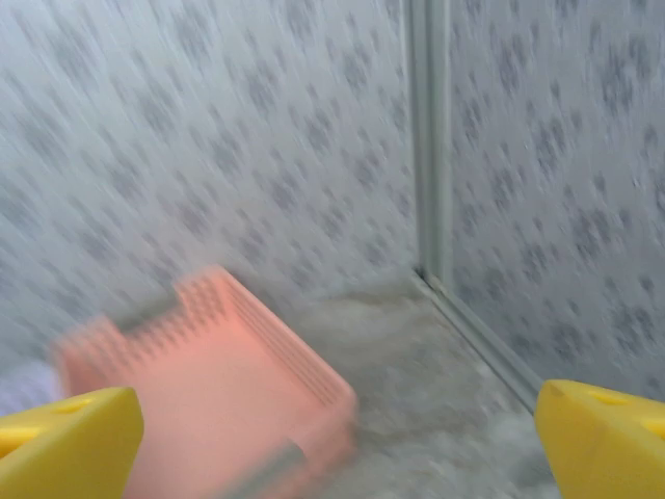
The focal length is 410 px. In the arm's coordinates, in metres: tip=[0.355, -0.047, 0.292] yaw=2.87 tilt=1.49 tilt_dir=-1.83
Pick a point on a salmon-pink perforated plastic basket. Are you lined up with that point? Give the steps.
Salmon-pink perforated plastic basket: at (208, 405)
Going straight down, the gripper lands: below the image
Error right in the image ≈ -0.185 m
Error up in the image ≈ 0.239 m
Image right, in the arm's axes = (cos(yaw), sin(yaw)) = (cos(2.87), sin(2.87)) = (-0.963, 0.268)
Image up, in the arm's axes = (-sin(yaw), cos(yaw)) = (-0.268, -0.963)
Move = error right · image right + error up · image up = -0.185 · (-0.963, 0.268) + 0.239 · (-0.268, -0.963) = (0.114, -0.280) m
New position = tip + move = (0.355, -0.047) + (0.114, -0.280) = (0.469, -0.327) m
Length of the move = √(0.114² + (-0.280)²) = 0.302 m
Lined up (within 0.02 m)? 0.302 ≥ 0.02, so no
